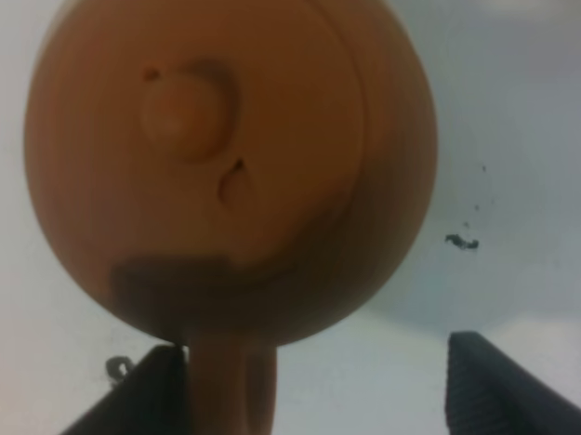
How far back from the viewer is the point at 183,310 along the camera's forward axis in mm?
106

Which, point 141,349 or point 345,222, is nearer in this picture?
point 345,222

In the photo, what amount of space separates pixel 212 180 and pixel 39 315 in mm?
99

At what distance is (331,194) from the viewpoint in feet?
0.335

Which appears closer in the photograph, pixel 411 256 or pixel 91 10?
pixel 91 10

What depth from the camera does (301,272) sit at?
0.346ft

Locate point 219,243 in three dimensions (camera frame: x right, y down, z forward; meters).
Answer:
(-0.013, 0.005, 0.100)

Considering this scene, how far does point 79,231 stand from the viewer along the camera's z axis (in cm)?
10.2

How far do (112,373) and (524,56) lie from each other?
149 mm

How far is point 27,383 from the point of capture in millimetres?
170

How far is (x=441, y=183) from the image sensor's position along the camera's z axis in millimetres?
162

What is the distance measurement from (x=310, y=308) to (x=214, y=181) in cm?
3.2

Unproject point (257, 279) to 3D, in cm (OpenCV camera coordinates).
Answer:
(-0.6, 1.1, 10.3)

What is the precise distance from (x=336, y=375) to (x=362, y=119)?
91 mm

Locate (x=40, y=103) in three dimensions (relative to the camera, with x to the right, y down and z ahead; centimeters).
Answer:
(-4.4, -2.0, 10.1)

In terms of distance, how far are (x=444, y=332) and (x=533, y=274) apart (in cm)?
3.0

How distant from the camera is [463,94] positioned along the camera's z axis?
0.160 meters

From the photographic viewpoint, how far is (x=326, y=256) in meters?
0.106

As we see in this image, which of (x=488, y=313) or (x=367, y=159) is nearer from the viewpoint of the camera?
(x=367, y=159)

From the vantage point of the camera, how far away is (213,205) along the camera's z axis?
0.099 m

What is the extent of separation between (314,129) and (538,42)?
0.092 m
